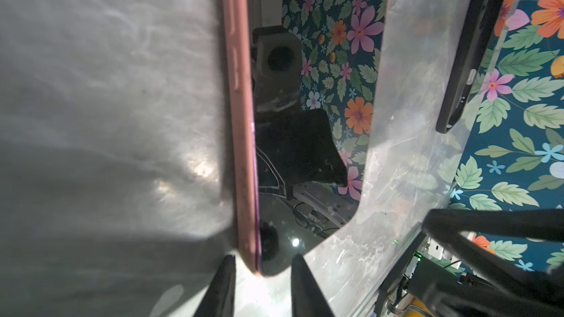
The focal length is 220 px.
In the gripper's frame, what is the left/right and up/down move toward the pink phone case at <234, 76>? Left 0.008 metres / up 0.073 metres.
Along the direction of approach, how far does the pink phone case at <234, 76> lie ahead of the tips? 0.008 metres.
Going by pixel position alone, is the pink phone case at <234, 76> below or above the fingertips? Above.
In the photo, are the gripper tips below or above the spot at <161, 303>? Above.
